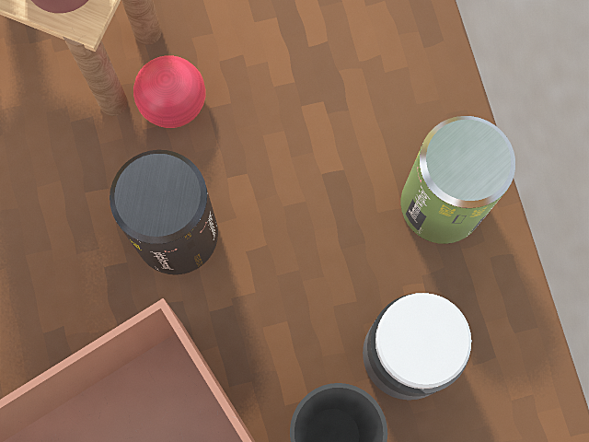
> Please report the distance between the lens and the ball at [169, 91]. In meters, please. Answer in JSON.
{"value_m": 0.758}
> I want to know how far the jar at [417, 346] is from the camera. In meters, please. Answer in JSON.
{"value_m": 0.670}
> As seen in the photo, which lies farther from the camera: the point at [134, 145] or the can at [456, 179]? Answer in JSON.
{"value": "point at [134, 145]"}
